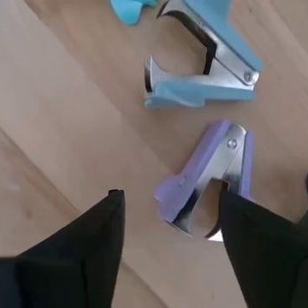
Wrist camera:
<question>What's the approach distance from the fingertips to the purple staple remover at <205, 174>? [mm] Digits only.</question>
<answer>18</answer>
<question>How far away does the light blue staple remover at <228, 78> sit from the point where this was shot? [mm] Digits only.</question>
<answer>123</answer>
<question>how much to move the arm left or right and up or down so it lines up with the purple staple remover at <205, 174>
[mm]</question>
<answer>right 15 / up 5</answer>
<question>what correction lines the end effector up with the light blue staple remover at <228, 78>? horizontal and vertical
[mm]</question>
<answer>right 25 / up 46</answer>
